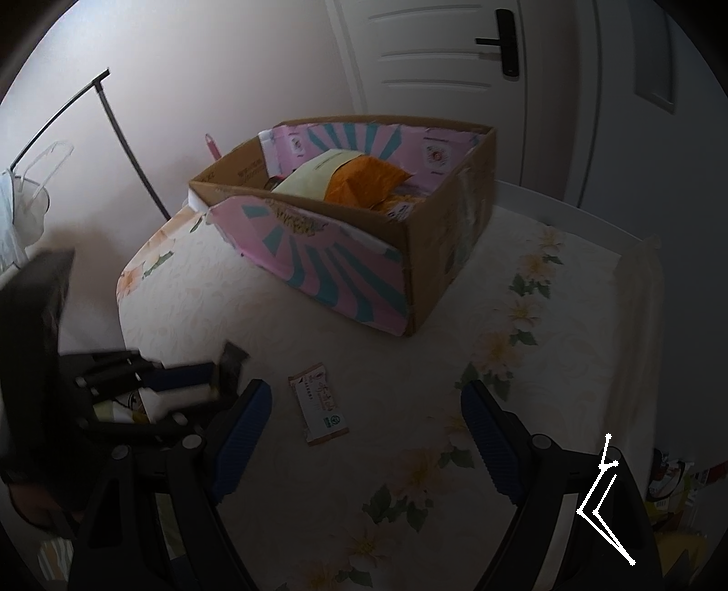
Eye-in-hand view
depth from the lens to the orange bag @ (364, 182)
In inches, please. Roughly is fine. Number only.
9
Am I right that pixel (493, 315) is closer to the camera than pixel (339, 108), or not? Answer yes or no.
Yes.
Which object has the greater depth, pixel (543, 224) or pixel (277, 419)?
pixel (543, 224)
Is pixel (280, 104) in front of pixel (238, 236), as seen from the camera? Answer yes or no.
No.
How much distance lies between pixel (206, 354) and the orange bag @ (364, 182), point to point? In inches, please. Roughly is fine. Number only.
8
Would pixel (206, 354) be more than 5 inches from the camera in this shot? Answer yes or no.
Yes.
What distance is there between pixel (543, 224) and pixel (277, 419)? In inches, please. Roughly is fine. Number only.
12
